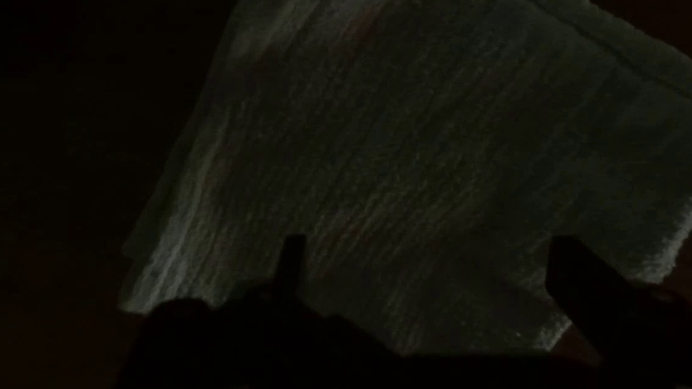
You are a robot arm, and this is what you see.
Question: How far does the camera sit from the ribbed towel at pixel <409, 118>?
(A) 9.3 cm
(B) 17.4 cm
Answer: B

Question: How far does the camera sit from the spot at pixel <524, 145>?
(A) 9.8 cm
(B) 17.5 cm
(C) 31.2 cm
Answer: B

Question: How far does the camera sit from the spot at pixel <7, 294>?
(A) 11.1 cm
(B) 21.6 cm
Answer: B

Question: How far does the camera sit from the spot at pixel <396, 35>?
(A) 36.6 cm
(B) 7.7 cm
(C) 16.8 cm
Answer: C

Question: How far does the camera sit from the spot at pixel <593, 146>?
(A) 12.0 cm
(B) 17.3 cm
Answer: B

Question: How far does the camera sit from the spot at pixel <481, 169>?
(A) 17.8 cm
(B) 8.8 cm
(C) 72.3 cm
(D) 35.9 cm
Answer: A

